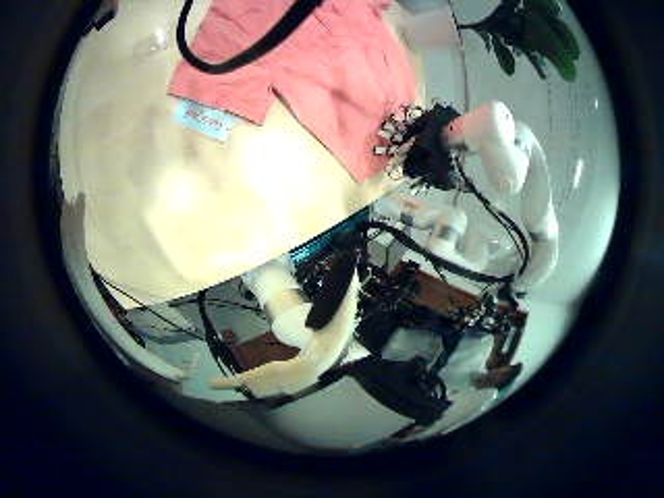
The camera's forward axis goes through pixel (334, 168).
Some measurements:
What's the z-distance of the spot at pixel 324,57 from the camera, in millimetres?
271 millimeters.
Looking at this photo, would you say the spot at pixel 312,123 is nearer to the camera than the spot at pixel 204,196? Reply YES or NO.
NO.
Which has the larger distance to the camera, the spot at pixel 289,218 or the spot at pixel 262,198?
The spot at pixel 289,218.
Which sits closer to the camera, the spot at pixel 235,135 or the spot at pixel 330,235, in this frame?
The spot at pixel 235,135.
